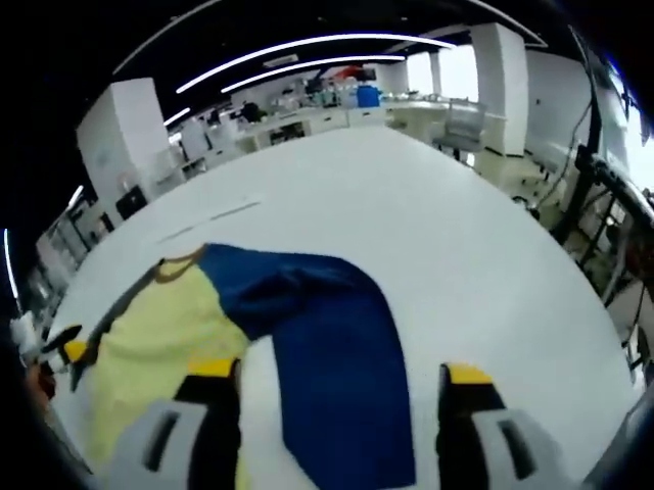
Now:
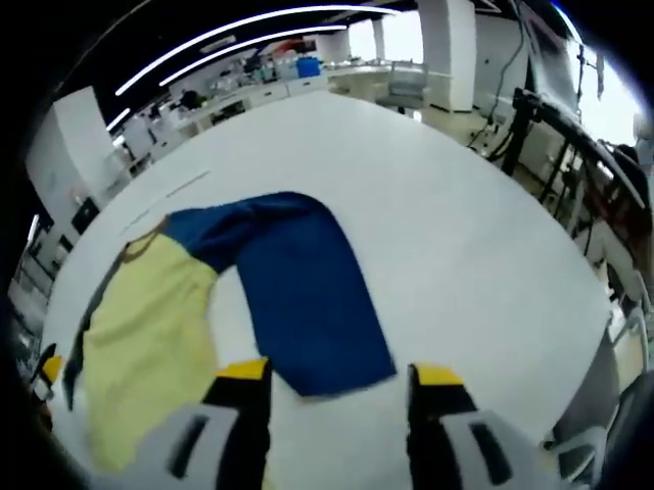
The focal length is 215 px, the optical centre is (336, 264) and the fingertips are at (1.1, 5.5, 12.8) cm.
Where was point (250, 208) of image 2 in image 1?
[295, 278]
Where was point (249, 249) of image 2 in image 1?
[288, 325]
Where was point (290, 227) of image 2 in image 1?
[336, 307]
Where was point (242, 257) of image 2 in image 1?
[279, 333]
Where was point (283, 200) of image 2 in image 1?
[331, 269]
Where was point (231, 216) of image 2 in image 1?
[273, 281]
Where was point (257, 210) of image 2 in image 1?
[301, 280]
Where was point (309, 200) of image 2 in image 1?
[358, 273]
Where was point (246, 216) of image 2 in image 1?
[290, 286]
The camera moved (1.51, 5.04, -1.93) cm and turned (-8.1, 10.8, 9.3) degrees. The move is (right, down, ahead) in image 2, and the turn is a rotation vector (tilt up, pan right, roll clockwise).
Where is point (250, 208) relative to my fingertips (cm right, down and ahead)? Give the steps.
In image 1: (295, 278)
Lens distortion: too large to triangulate
Depth ≈ 20.2 cm
Right of the camera ≈ -8.7 cm
Down from the camera ≈ -5.7 cm
From the fingertips = (right, down, depth) - fingertips = (-8.7, -5.7, 20.2) - (1.1, 5.5, 12.8) = (-9.8, -11.2, 7.4) cm
Between the fingers? no
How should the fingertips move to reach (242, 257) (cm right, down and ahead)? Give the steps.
In image 1: (279, 333)
Lens distortion: too large to triangulate
Depth ≈ 19.1 cm
Right of the camera ≈ -8.9 cm
Down from the camera ≈ -0.7 cm
From the fingertips = (right, down, depth) - fingertips = (-8.9, -0.7, 19.1) - (1.1, 5.5, 12.8) = (-10.0, -6.2, 6.3) cm
Between the fingers? no
